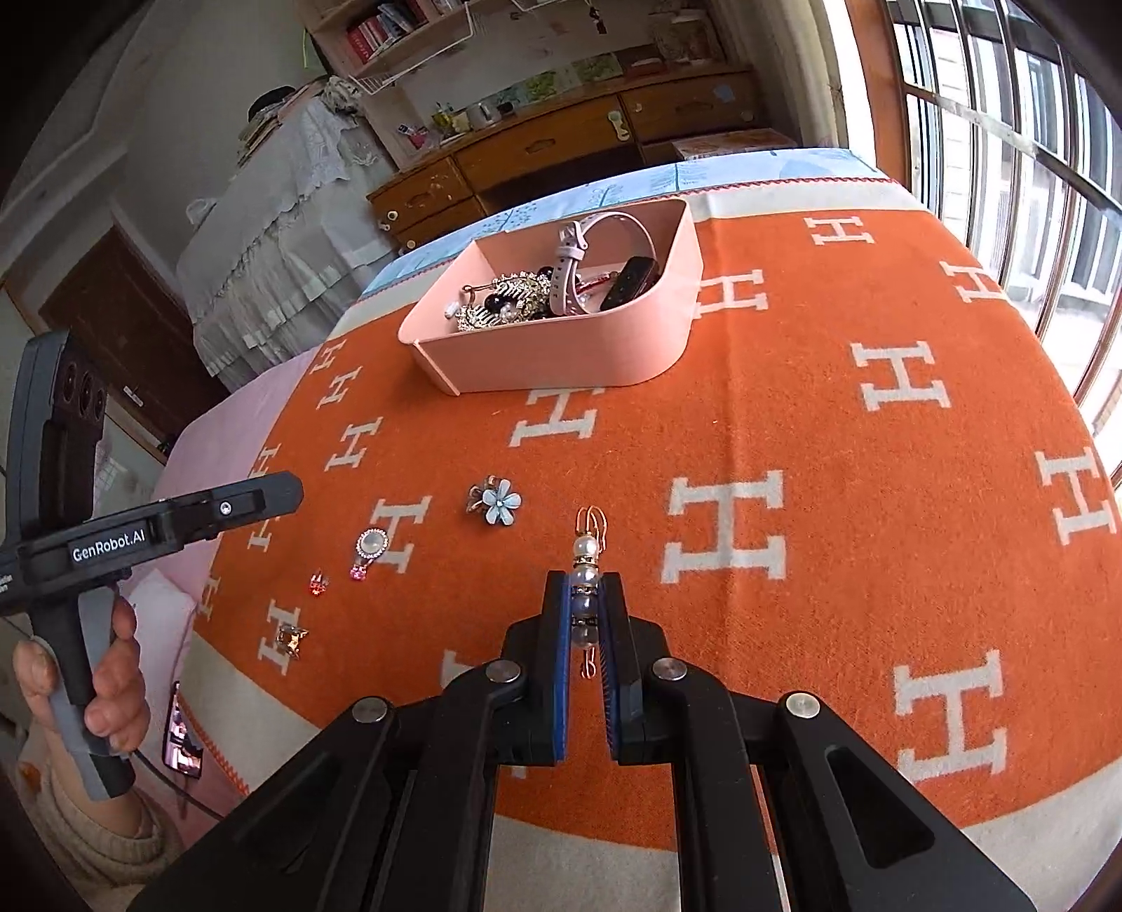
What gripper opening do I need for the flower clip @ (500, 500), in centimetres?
Roughly 2.3 centimetres.
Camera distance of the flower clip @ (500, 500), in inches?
Roughly 7.6 inches.
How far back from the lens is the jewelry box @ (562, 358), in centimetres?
Roughly 21.1 centimetres.
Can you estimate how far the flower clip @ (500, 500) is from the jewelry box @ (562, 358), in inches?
Roughly 3.1 inches.
